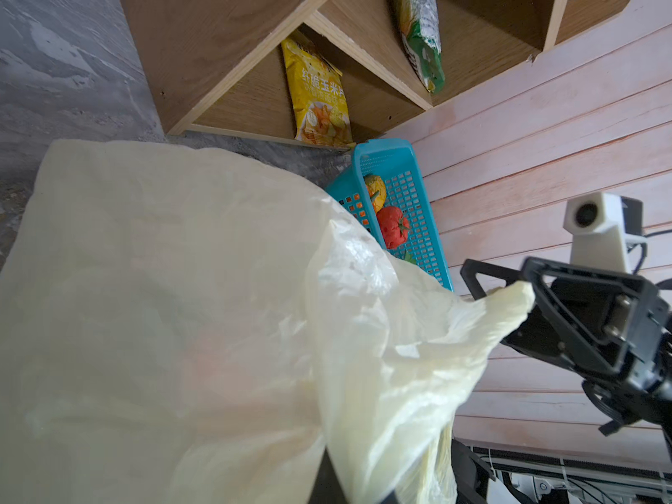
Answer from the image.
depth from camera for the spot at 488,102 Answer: roughly 0.503 m
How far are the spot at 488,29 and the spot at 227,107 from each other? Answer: roughly 0.348 m
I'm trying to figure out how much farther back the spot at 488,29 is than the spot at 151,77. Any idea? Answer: roughly 0.107 m
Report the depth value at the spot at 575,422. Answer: roughly 0.547 m
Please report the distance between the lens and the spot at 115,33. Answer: roughly 0.256 m
